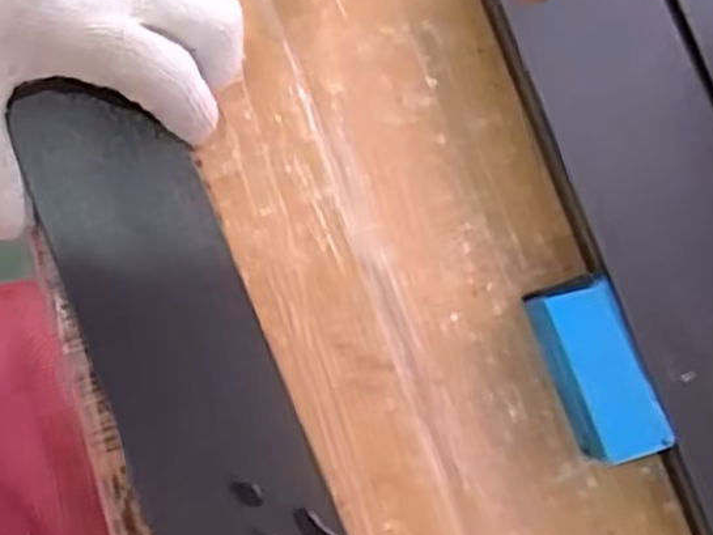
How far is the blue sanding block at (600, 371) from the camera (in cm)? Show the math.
Endpoints: (559, 287), (635, 463)
True size ≈ 6.8 cm
Size in pixels = sqrt((635 - 559)^2 + (463 - 287)^2) = 192 px
Focal length ≈ 920 px
Depth = focal length * true size / size in pixels = 920 * 6.8 / 192 = 32.6 cm
